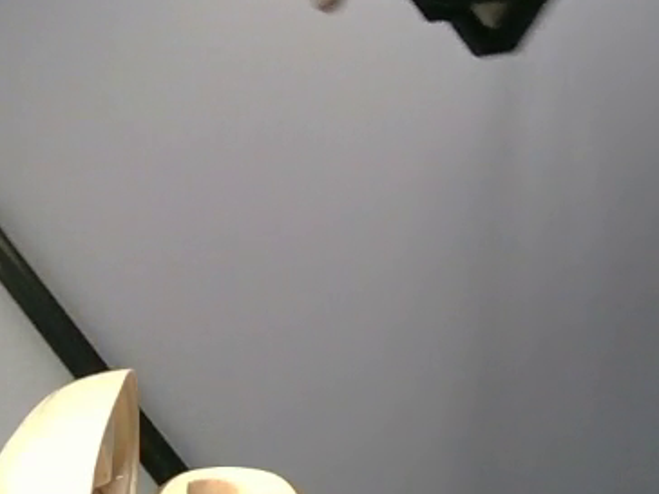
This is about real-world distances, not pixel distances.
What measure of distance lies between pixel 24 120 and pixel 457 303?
0.513 metres

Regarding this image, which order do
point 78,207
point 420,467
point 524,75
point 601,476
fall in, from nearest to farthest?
point 524,75
point 601,476
point 420,467
point 78,207

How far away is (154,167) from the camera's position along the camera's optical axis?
0.809m

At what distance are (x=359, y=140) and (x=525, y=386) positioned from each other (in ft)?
0.862

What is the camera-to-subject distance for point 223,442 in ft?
2.949

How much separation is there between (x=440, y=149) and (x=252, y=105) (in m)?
0.183

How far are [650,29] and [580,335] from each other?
25.2cm

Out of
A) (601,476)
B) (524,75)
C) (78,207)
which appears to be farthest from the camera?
(78,207)

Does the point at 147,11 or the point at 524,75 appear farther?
the point at 147,11

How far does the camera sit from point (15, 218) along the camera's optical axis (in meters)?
0.908

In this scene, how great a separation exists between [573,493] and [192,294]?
412mm

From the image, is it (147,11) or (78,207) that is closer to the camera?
(147,11)

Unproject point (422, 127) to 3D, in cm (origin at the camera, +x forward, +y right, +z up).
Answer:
(68.9, 7.7, 10.3)

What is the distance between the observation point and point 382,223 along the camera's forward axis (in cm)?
73.1

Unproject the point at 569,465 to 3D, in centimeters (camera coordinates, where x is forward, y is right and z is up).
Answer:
(73.2, 20.7, -19.2)

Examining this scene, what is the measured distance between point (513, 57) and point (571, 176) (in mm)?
106

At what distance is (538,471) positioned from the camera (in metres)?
0.746

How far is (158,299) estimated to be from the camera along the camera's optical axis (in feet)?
2.841

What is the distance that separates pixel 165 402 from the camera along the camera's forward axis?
36.05 inches

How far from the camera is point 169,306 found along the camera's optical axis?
34.04 inches

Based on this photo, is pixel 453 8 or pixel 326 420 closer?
pixel 453 8

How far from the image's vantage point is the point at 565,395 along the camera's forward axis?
71.3cm

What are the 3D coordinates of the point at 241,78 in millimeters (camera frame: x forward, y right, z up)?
(739, -85, 160)
